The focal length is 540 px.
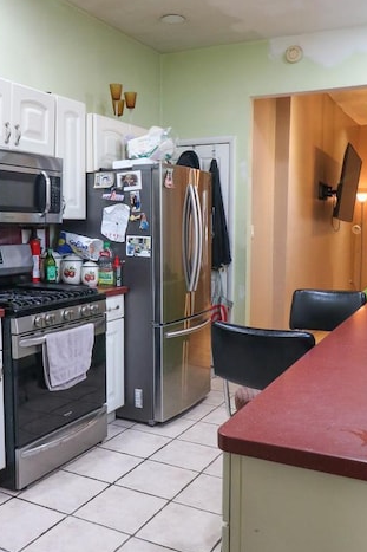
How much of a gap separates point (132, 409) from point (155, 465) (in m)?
0.67

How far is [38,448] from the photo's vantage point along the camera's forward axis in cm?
267

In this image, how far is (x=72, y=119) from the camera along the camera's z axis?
337cm

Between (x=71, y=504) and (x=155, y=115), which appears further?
(x=155, y=115)

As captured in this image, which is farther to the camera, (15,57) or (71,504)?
(15,57)

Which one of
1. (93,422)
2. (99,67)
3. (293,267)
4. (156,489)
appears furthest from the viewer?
(293,267)

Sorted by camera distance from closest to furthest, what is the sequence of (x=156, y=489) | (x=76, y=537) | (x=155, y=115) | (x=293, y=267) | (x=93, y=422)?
(x=76, y=537)
(x=156, y=489)
(x=93, y=422)
(x=155, y=115)
(x=293, y=267)

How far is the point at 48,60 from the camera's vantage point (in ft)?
11.3

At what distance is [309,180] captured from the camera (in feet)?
19.5

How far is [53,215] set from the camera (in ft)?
10.5

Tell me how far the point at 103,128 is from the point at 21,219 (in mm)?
969

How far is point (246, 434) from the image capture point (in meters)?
1.08

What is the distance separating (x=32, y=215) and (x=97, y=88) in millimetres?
1341

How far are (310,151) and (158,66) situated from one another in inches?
83.4

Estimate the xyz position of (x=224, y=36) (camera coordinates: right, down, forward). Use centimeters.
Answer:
(32, -187, 417)

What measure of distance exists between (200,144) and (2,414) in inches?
111

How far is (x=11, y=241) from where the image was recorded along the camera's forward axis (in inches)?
127

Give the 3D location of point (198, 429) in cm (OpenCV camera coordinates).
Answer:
(10, 98, 343)

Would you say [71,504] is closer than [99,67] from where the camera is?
Yes

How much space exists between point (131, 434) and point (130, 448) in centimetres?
22

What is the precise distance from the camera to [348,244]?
8.64 metres

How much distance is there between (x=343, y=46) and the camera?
157 inches

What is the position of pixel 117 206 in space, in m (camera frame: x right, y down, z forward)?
(-0.43, -0.45, 3.42)
